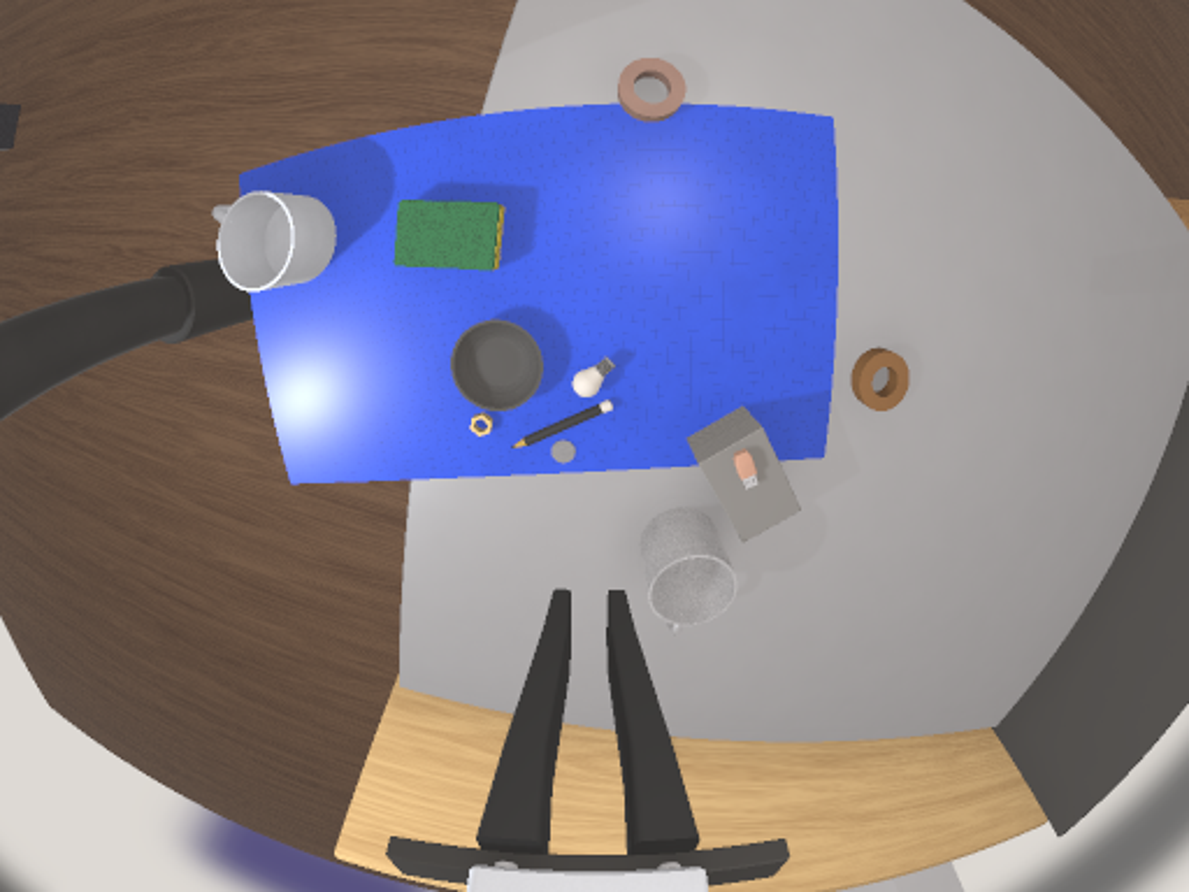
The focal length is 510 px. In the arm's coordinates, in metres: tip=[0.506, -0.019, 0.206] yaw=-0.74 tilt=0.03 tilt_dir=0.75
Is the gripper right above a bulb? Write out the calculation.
Bulb: pixel (591, 377)
Going straight down, the gripper lands at: (590, 387)
Offset right in the picture: about 0.001 m
Offset up in the picture: about 0.008 m
Picture right, in the arm's axes = (cos(yaw), sin(yaw)) = (cos(-0.74), sin(-0.74)) = (0.738, -0.674)
Picture up, in the arm's axes = (-sin(yaw), cos(yaw)) = (0.674, 0.738)
Move = offset right * picture right + offset up * picture up = 0.001 * (0.738, -0.674) + 0.008 * (0.674, 0.738) = (0.006, 0.005) m
Target = tip + move = (0.506, -0.019) + (0.006, 0.005) = (0.512, -0.014) m
Length of the move = sqrt(0.006^2 + 0.005^2) = 0.008 m
Lined up (within 0.02 m)? 0.008 < 0.02, so yes
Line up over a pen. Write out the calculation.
Pen: pixel (565, 423)
Going straight down, the gripper lands at: (590, 387)
Offset right in the picture: about -0.023 m
Offset up in the picture: about -0.040 m
Picture right, in the arm's axes = (cos(yaw), sin(yaw)) = (cos(-0.74), sin(-0.74)) = (0.738, -0.674)
Picture up, in the arm's axes = (-sin(yaw), cos(yaw)) = (0.674, 0.738)
Move = offset right * picture right + offset up * picture up = -0.023 * (0.738, -0.674) + (-0.040) * (0.674, 0.738) = (-0.044, -0.014) m
Target = tip + move = (0.506, -0.019) + (-0.044, -0.014) = (0.462, -0.033) m
Length of the move = sqrt((-0.044)^2 + (-0.014)^2) = 0.046 m
Already lined up (within 0.02 m)? 0.046 >= 0.02, so no
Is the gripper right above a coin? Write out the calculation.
Coin: pixel (563, 451)
Going straight down, the gripper lands at: (590, 387)
Offset right in the picture: about -0.025 m
Offset up in the picture: about -0.072 m
Picture right, in the arm's axes = (cos(yaw), sin(yaw)) = (cos(-0.74), sin(-0.74)) = (0.738, -0.674)
Picture up, in the arm's axes = (-sin(yaw), cos(yaw)) = (0.674, 0.738)
Move = offset right * picture right + offset up * picture up = -0.025 * (0.738, -0.674) + (-0.072) * (0.674, 0.738) = (-0.067, -0.036) m
Target = tip + move = (0.506, -0.019) + (-0.067, -0.036) = (0.439, -0.055) m
Length of the move = sqrt((-0.067)^2 + (-0.036)^2) = 0.076 m
Lined up (within 0.02 m)? 0.076 >= 0.02, so no
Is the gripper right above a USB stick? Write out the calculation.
USB stick: pixel (746, 468)
Going straight down, the gripper lands at: (590, 387)
Offset right in the picture: about 0.136 m
Offset up in the picture: about -0.055 m
Picture right, in the arm's axes = (cos(yaw), sin(yaw)) = (cos(-0.74), sin(-0.74)) = (0.738, -0.674)
Picture up, in the arm's axes = (-sin(yaw), cos(yaw)) = (0.674, 0.738)
Move = offset right * picture right + offset up * picture up = 0.136 * (0.738, -0.674) + (-0.055) * (0.674, 0.738) = (0.063, -0.132) m
Target = tip + move = (0.506, -0.019) + (0.063, -0.132) = (0.569, -0.151) m
Length of the move = sqrt(0.063^2 + (-0.132)^2) = 0.146 m
Lined up (within 0.02 m)? 0.146 >= 0.02, so no
